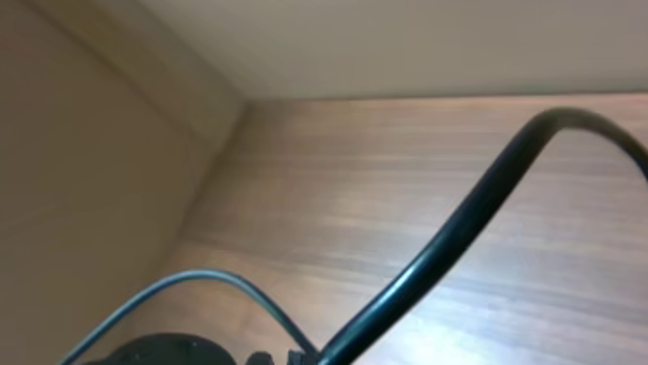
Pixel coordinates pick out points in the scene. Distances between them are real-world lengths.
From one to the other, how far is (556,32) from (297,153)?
1.374 feet

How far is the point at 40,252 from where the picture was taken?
0.798 metres

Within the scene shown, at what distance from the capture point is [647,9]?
50.1cm

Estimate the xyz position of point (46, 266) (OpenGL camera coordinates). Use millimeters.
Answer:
(-409, -124, -804)

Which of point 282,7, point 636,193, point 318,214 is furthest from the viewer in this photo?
point 318,214

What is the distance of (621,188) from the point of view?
0.545m

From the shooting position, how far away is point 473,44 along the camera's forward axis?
63.5 centimetres

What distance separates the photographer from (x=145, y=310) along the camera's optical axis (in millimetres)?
895

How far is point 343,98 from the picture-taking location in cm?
86.9

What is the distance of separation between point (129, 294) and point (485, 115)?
0.614m

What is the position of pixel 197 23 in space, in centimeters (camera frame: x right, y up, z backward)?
(-19.3, 24.2, -84.1)

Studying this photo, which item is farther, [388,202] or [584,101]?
[388,202]

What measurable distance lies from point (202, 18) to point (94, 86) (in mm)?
192

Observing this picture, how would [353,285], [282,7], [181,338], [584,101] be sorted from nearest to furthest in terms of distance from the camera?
[181,338] < [584,101] < [353,285] < [282,7]

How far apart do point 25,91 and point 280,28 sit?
36.6 cm

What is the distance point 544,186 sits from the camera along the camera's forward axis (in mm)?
593

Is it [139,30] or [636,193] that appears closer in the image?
[636,193]

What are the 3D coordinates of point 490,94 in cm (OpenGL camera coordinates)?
(20.3, 10.8, -70.2)

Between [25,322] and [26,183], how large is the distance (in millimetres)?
204

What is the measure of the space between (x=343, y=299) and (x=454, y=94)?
0.977 ft

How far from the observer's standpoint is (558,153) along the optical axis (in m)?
0.604

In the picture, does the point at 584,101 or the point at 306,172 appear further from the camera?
the point at 306,172

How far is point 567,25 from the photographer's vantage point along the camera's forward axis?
1.818ft
